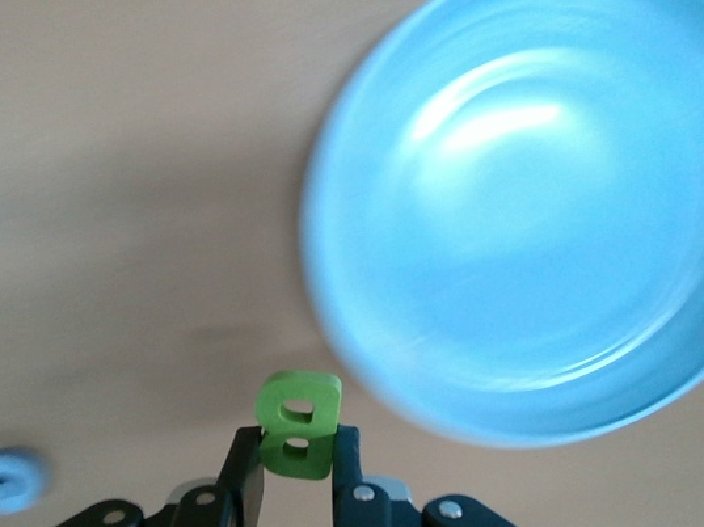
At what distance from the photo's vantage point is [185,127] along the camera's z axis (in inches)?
8.16

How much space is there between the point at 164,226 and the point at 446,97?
5.09 inches

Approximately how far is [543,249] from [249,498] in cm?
16.0

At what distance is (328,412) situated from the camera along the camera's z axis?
0.144 metres

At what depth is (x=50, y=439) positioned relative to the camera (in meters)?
0.236

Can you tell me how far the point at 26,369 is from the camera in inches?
8.92

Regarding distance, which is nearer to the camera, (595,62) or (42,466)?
(595,62)

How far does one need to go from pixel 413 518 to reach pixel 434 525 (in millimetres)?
10

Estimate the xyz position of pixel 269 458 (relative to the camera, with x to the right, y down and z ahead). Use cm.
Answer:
(-2.4, 5.7, 14.5)

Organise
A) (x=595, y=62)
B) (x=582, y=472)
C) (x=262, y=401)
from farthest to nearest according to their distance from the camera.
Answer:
(x=582, y=472)
(x=595, y=62)
(x=262, y=401)

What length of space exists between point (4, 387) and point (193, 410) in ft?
0.291

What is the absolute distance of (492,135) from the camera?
21.2 cm

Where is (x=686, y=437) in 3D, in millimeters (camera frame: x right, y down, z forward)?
(168, 87, 259)

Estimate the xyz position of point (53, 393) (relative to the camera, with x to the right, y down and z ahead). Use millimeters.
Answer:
(-141, 61, 230)

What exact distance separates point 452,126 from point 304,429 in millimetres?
135

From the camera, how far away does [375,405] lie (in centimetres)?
24.3

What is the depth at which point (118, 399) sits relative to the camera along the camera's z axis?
0.765ft

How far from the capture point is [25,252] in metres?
0.214

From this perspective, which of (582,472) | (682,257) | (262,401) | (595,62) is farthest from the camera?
(582,472)

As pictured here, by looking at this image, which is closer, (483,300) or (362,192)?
(362,192)

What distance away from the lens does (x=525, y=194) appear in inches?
8.57

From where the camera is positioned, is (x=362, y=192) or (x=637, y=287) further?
(x=637, y=287)

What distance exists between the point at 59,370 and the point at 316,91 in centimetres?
17.2
